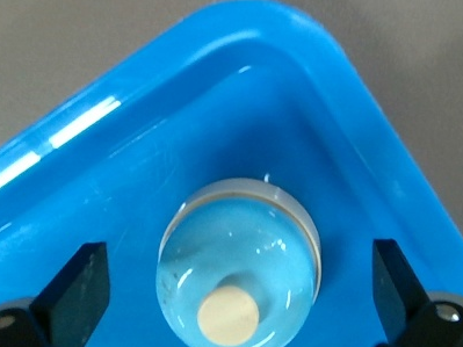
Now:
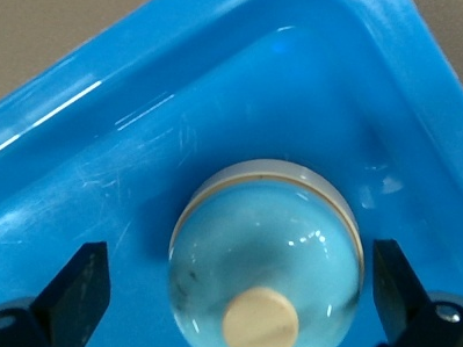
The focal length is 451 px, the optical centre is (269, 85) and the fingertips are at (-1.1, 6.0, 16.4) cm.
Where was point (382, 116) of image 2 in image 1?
[330, 142]
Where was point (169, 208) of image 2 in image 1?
[159, 219]
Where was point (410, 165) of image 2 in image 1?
[355, 181]
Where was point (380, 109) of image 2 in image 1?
[328, 136]
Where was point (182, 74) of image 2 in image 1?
[167, 107]
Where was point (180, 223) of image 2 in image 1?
[168, 231]
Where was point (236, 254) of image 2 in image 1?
[211, 259]
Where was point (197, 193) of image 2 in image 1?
[183, 206]
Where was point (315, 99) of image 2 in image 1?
[276, 126]
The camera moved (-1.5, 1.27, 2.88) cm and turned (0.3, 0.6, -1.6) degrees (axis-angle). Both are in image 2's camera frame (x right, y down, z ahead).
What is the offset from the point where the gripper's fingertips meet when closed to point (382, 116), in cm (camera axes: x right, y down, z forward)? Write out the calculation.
Same point in image 1: (330, 142)
Lens distortion: small
Without the rotation = (330, 142) rotated by (-0.3, -0.6, 1.6) degrees = (324, 146)
Parallax in x = 324 - 382 = -58 px
Pixels from centre = 324 - 269 = 55 px
Depth = (focal length × move right - pixels from centre × move ahead) / parallax = (451 × (-1.5) - 55 × 2.88) / (-58) = (-676.5 - 158.4) / (-58) = -834.9 / (-58) = 14.4 cm
Right of the camera = (x - centre x) × depth / focal length = (382 - 269) × 14.4 / 451 = 3.6 cm
Down from the camera = (y - centre y) × depth / focal length = (116 - 85) × 14.4 / 451 = 1.0 cm
Offset = (right, down, depth) - fingertips = (3.6, 1.0, 14.4) - (-1.1, 6.0, 16.4) = (4.7, -5.0, -2.0) cm
Is that point where the fingertips would close? no
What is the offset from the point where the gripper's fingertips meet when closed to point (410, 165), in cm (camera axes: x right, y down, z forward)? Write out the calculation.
Same point in image 1: (355, 181)
Lens distortion: small
Without the rotation = (355, 181) rotated by (-0.3, -0.6, 1.6) degrees = (347, 186)
Parallax in x = 347 - 410 = -63 px
Pixels from centre = 347 - 269 = 78 px
Depth = (focal length × move right - pixels from centre × move ahead) / parallax = (451 × (-1.5) - 78 × 2.88) / (-63) = (-676.5 - 224.64) / (-63) = -901.14 / (-63) = 14.3 cm
Right of the camera = (x - centre x) × depth / focal length = (410 - 269) × 14.3 / 451 = 4.5 cm
Down from the camera = (y - centre y) × depth / focal length = (165 - 85) × 14.3 / 451 = 2.5 cm
Offset = (right, down, depth) - fingertips = (4.5, 2.5, 14.3) - (-1.1, 6.0, 16.4) = (5.6, -3.5, -2.1) cm
Is that point where the fingertips would close? no
